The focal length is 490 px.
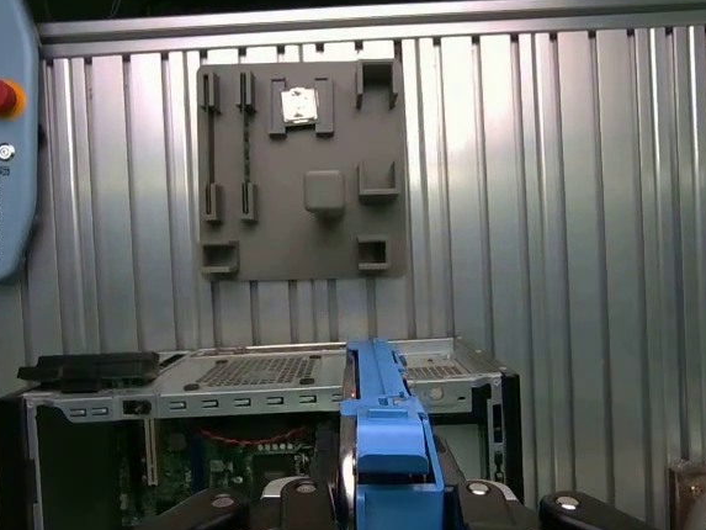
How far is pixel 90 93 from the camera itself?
1.631 feet

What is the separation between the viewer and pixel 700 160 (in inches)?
19.81

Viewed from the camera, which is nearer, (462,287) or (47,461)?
(47,461)

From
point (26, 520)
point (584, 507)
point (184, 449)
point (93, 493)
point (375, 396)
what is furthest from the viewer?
point (184, 449)

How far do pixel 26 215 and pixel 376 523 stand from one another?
19.20 inches

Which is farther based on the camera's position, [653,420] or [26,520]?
[653,420]

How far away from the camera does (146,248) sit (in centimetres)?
50.0

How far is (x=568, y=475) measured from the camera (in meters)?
0.504

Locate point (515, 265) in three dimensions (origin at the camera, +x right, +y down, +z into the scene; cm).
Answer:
(16.7, 0.1, 50.1)

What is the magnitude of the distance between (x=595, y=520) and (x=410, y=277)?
401mm

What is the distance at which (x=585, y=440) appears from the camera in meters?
0.503

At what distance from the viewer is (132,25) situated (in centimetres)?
49.5

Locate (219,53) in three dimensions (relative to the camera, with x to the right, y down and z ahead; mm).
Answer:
(-136, -217, 496)

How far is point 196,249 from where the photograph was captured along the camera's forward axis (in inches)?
19.68

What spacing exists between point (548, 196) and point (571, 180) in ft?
0.093

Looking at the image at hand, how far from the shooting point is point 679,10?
1.638 feet

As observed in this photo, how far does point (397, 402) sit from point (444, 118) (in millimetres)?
404
